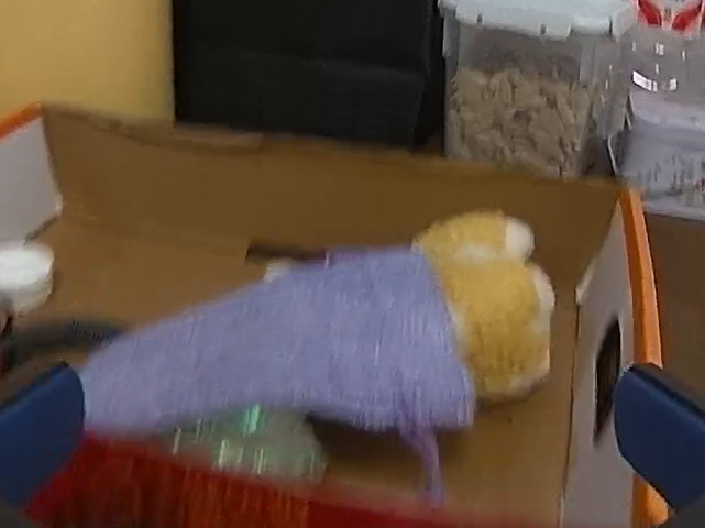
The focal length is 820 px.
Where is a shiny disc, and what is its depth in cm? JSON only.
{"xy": [259, 438], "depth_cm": 23.9}
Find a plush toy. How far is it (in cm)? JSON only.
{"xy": [351, 339], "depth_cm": 27.6}
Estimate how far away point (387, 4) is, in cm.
55.4
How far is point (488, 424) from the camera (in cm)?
31.7
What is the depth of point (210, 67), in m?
0.618
